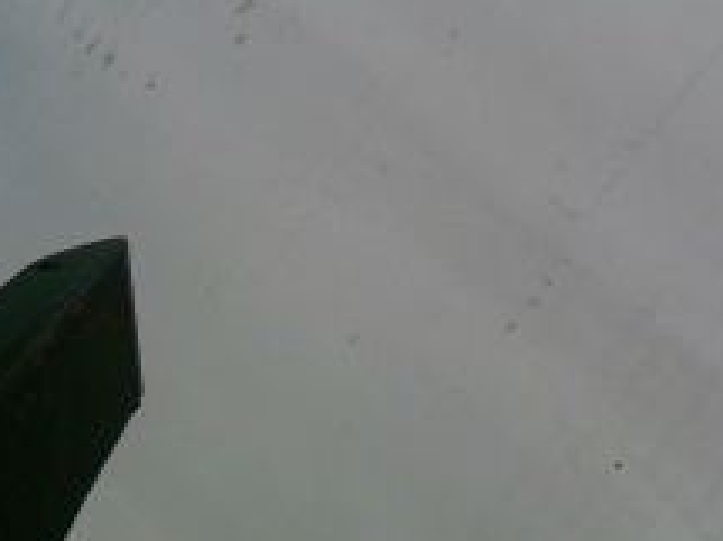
camera-to-surface at 630,478 distance: 24.9 centimeters.
camera range to the surface at 223,535: 27.3 centimeters.
the surface at 583,203 depth: 26.0 centimeters.
